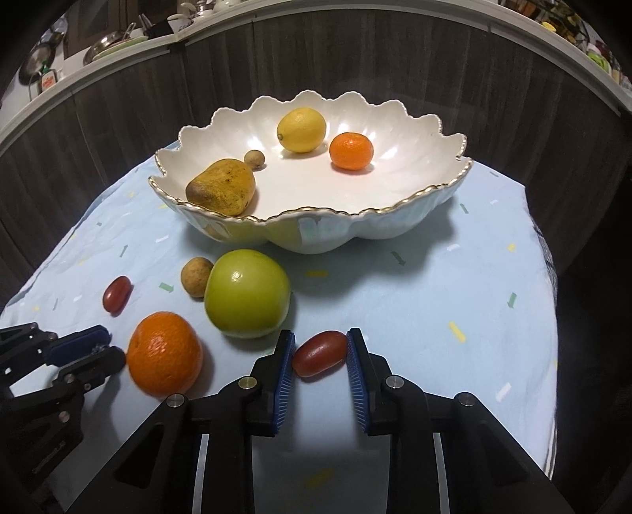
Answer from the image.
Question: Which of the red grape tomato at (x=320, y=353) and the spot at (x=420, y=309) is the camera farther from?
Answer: spot at (x=420, y=309)

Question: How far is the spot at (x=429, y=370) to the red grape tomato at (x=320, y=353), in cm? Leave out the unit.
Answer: 6.1

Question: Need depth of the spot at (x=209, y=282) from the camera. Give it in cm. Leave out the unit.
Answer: 11.3

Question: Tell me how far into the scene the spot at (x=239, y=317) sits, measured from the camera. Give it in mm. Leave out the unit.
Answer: 108

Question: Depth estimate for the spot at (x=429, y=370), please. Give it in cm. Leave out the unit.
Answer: 11.5

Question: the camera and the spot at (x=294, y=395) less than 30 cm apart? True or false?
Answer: true

